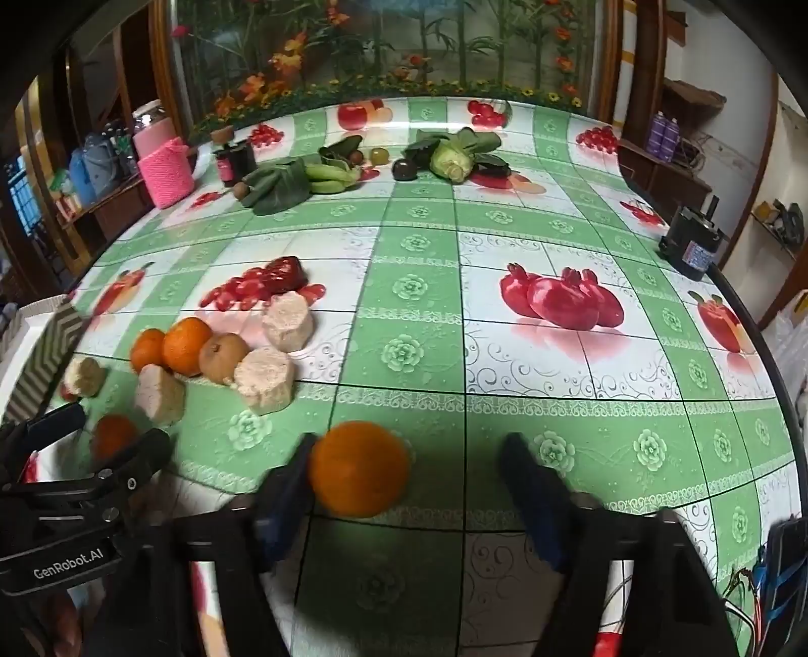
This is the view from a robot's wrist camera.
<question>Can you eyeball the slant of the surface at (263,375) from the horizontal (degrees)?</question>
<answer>roughly 10°</answer>
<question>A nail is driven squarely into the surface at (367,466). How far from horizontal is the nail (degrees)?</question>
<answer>roughly 67°</answer>
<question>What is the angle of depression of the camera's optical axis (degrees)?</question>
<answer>roughly 47°</answer>
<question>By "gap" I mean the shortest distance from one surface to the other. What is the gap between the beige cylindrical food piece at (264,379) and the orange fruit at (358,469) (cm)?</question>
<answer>roughly 4.0 centimetres</answer>
